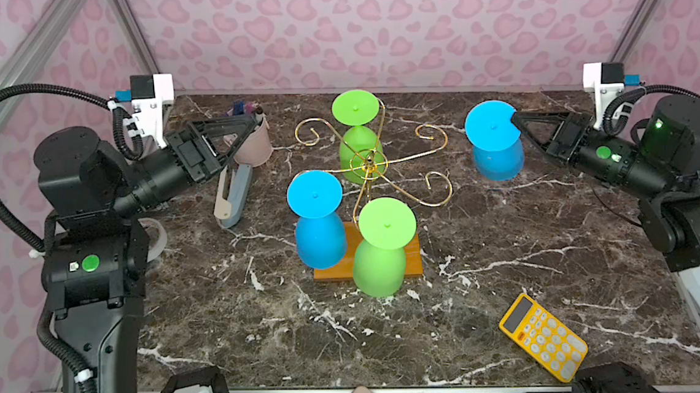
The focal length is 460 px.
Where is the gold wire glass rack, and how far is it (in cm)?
(373, 163), 68.7 cm
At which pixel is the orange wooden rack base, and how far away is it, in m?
(413, 256), 0.918 m
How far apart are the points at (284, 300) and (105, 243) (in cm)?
49.4
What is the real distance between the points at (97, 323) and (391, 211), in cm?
35.0
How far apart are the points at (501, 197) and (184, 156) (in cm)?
74.0
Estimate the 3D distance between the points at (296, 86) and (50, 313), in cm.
88.8
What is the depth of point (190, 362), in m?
0.81
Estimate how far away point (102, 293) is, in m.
0.42
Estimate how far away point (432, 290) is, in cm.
89.0
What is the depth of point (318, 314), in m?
0.86
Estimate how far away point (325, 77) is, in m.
1.23
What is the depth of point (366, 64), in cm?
119.7
